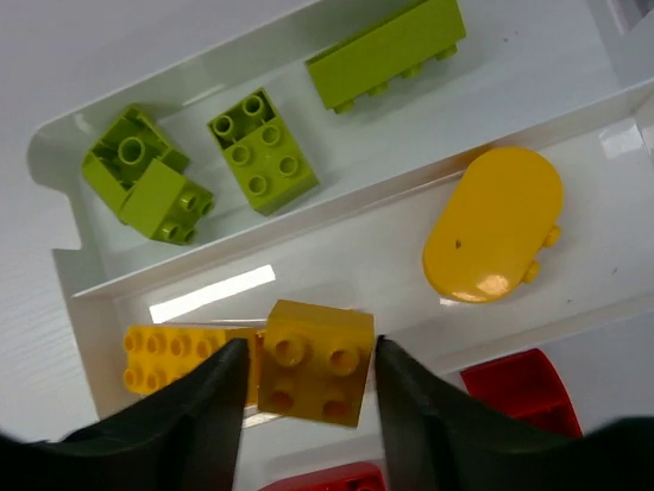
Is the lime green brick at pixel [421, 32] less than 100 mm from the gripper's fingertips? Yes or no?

no

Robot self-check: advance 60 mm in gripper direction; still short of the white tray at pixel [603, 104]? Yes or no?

yes

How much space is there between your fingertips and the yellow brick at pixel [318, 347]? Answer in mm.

~11 mm

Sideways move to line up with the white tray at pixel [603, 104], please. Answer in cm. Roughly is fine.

11 cm to the right

